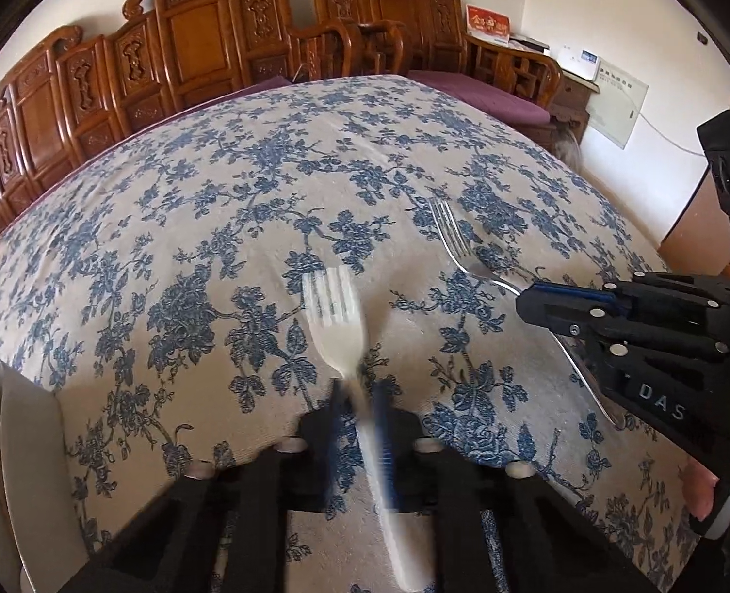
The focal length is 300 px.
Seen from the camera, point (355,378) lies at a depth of 13.0 cm.
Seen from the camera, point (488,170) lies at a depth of 25.5 cm.
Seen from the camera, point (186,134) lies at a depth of 32.4 cm.
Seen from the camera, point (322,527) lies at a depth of 9.3 cm.
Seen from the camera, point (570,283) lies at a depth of 17.3 cm.
